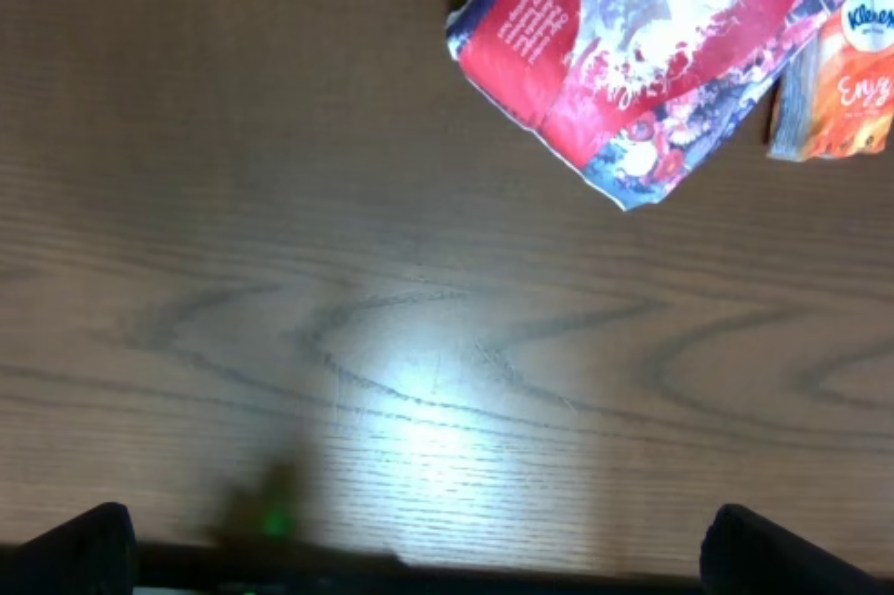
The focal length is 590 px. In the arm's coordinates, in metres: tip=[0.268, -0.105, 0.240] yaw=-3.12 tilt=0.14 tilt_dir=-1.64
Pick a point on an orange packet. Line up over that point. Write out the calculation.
Orange packet: at (842, 79)
Spot straight below the gripper: (408, 248)
Error right in the image ≈ 0.196 m
Error up in the image ≈ 0.089 m
Image right, in the arm's axes = (cos(yaw), sin(yaw)) = (cos(-3.12), sin(-3.12)) = (-1.000, -0.022)
Image up, in the arm's axes = (-sin(yaw), cos(yaw)) = (0.022, -1.000)
Move = error right × image right + error up × image up = 0.196 × (-1.000, -0.022) + 0.089 × (0.022, -1.000) = (-0.194, -0.093) m
Target = tip + move = (0.268, -0.105) + (-0.194, -0.093) = (0.074, -0.198) m
Distance to move = √((-0.194)² + (-0.093)²) = 0.215 m
Lined up before the move (within 0.02 m)? 0.215 ≥ 0.02, so no
